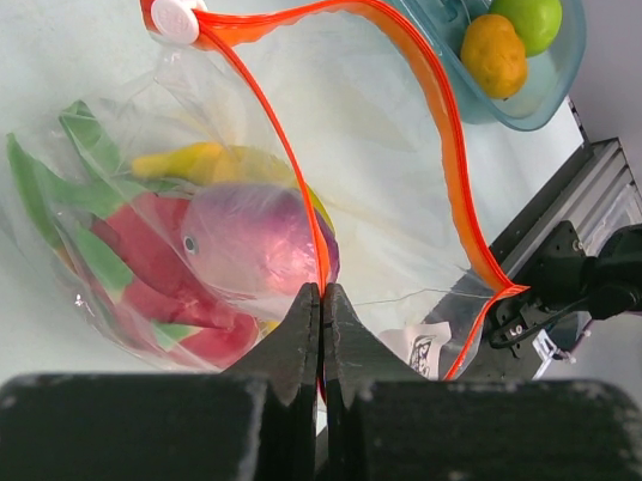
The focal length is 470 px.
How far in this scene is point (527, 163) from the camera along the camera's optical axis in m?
0.588

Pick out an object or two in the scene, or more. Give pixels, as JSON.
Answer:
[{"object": "zipper", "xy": [286, 147]}, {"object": "purple ball", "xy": [254, 236]}]

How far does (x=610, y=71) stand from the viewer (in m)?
0.665

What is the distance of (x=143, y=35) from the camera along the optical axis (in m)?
0.343

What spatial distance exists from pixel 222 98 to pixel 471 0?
34.5cm

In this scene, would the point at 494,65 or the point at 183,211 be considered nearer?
the point at 183,211

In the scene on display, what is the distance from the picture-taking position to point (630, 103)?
672 mm

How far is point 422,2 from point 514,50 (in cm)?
11.1

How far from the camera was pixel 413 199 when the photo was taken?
48.1 centimetres

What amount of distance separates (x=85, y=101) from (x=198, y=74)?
8.6 centimetres

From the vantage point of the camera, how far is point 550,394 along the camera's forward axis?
0.034 metres

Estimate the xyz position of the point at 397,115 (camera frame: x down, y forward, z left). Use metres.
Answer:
(-0.129, 0.482, -0.079)

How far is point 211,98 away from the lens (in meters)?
0.367

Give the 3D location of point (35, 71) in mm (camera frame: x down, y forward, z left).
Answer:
(-110, 304, 186)

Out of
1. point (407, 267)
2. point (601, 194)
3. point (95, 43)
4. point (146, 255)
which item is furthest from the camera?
point (601, 194)

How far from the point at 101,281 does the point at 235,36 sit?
16.8 centimetres

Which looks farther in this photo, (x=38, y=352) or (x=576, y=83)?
(x=576, y=83)

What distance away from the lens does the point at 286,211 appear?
0.717ft
